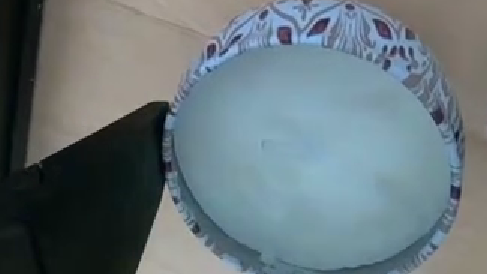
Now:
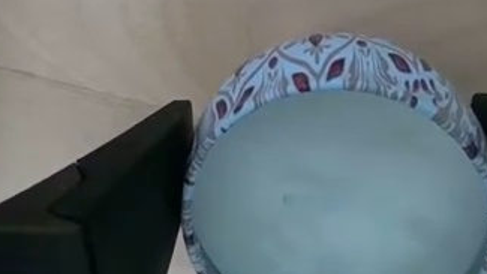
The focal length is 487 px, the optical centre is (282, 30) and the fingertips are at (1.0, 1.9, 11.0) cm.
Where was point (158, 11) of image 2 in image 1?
out of view
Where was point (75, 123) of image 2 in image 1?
[170, 61]
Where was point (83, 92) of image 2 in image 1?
[187, 33]
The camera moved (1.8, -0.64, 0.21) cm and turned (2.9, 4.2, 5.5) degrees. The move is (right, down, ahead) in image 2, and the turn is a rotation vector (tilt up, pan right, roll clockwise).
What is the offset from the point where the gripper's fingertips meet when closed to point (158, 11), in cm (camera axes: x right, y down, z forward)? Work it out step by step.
Match in image 1: out of view, so can't triangulate
Estimated depth ≈ 12.0 cm
Right of the camera = (x - centre x) · depth / focal length = (158 - 282) · 12.0 / 487 = -3.1 cm
Down from the camera = (y - centre y) · depth / focal length = (11 - 30) · 12.0 / 487 = -0.5 cm
From the fingertips = (right, down, depth) - fingertips = (-3.1, -0.5, 12.0) - (1.0, 1.9, 11.0) = (-4.1, -2.4, 1.0) cm
If I closed now, would that point be between the fingertips? no
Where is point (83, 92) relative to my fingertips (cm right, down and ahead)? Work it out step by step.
Match in image 1: (187, 33)
Lens distortion: small
Without the rotation = (187, 33) rotated by (-2.9, -4.2, -5.5) degrees = (151, 69)
Shift in x = 151 - 83 = 68 px
Pixels from centre = 151 - 282 = -131 px
Depth = (focal length · move right - pixels from centre · move ahead) / shift = (487 · 1.8 - (-131) · 0.21) / 68 = (876.6 - (-27.51)) / 68 = 904.11 / 68 = 13.3 cm
Right of the camera = (x - centre x) · depth / focal length = (83 - 282) · 13.3 / 487 = -5.4 cm
Down from the camera = (y - centre y) · depth / focal length = (92 - 30) · 13.3 / 487 = 1.7 cm
From the fingertips = (right, down, depth) - fingertips = (-5.4, 1.7, 13.3) - (1.0, 1.9, 11.0) = (-6.4, -0.2, 2.3) cm
If I closed now, would that point be between the fingertips? no
